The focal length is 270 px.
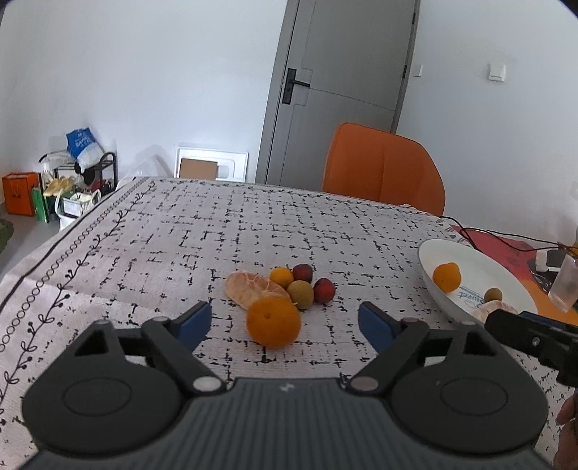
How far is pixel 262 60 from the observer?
4.387ft

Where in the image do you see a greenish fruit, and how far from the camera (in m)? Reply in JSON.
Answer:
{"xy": [301, 295], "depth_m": 0.241}

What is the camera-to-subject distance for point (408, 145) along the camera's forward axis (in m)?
0.821

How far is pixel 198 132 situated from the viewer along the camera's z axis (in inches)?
59.92

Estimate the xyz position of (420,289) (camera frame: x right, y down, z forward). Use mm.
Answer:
(167, 60, 303)

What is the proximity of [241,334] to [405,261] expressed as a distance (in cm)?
26.2

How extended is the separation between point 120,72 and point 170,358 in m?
1.917

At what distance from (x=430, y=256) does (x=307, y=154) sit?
4.767 feet

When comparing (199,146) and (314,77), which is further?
(199,146)

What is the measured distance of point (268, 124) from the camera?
1.538 m

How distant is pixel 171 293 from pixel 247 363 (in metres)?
0.099

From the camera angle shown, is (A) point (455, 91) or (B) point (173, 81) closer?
(A) point (455, 91)

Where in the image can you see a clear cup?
(565, 286)

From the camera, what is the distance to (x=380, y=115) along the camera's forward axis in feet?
5.144

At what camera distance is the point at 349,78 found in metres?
1.433

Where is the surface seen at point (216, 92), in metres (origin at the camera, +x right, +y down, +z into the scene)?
(-0.422, -0.901, 1.410)

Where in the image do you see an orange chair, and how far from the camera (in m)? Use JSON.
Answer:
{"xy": [383, 170], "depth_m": 0.820}

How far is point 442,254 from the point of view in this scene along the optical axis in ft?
1.133

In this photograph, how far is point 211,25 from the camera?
117.9 centimetres

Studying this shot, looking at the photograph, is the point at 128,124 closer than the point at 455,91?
No

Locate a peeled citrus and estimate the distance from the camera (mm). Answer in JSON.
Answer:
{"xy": [253, 289], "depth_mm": 238}
